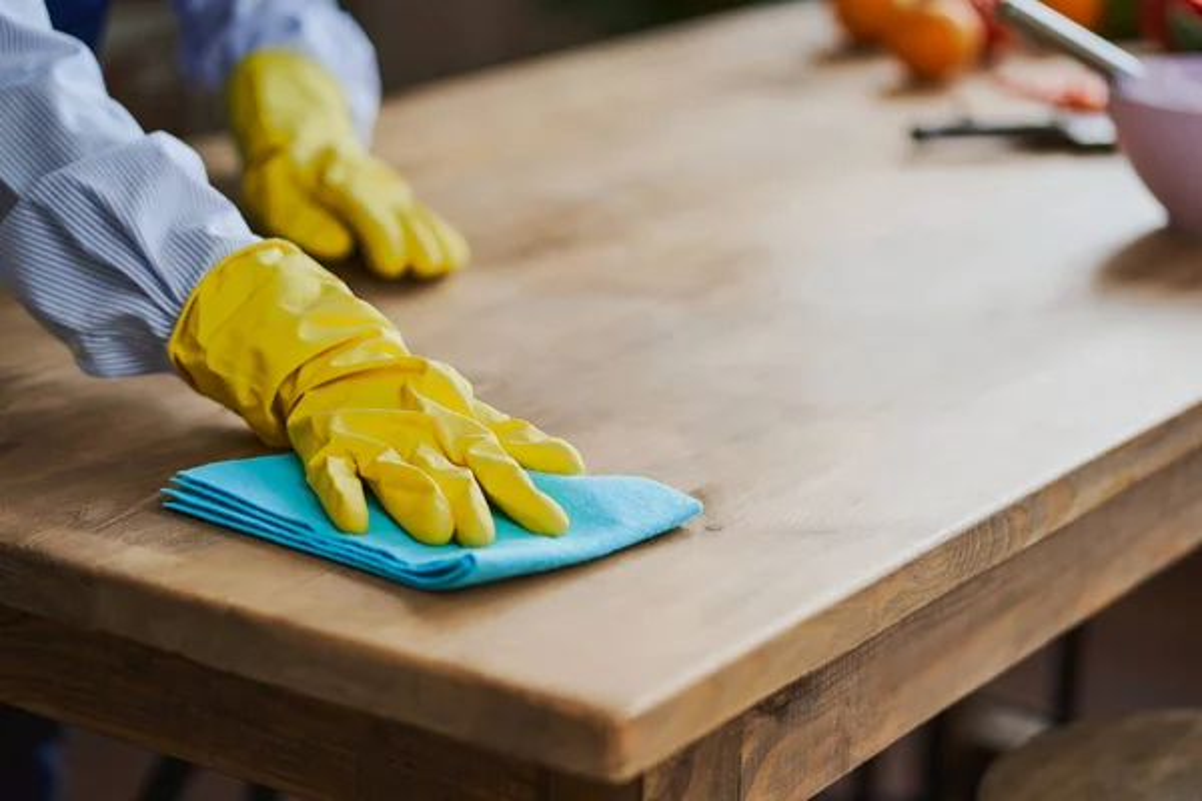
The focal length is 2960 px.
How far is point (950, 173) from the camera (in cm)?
204.9
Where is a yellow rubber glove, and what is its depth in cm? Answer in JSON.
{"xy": [361, 401], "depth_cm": 143.3}
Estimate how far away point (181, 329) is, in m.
1.480
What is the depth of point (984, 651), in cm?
150.8
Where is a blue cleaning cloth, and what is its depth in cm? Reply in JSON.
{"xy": [409, 559], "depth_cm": 131.0}
